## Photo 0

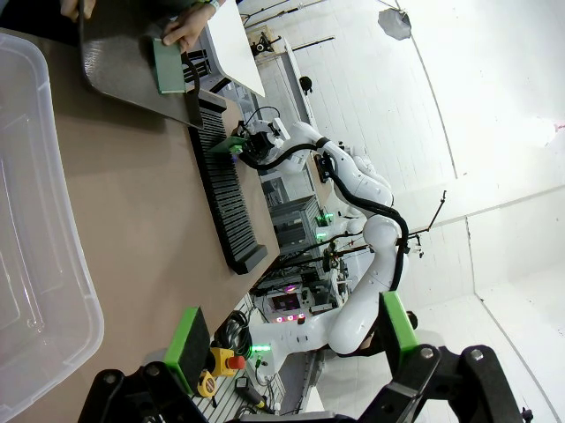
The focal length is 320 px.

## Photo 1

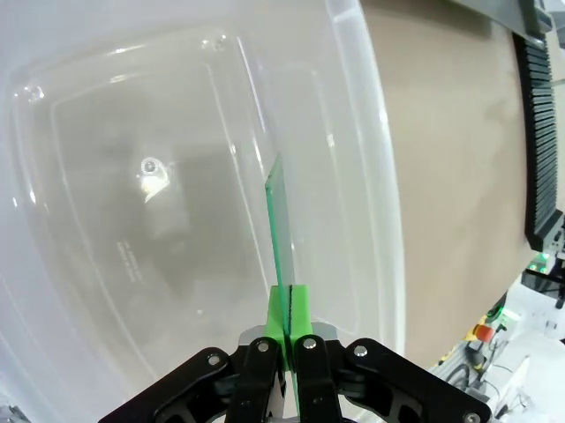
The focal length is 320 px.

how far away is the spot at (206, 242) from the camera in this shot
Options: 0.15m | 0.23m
0.23m
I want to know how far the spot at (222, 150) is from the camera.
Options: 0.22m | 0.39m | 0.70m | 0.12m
0.22m
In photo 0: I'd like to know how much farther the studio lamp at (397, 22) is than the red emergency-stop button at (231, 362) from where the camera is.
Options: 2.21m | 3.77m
2.21m
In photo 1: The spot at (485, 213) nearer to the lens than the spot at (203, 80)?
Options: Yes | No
No
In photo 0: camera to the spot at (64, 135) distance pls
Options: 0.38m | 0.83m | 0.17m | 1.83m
0.38m
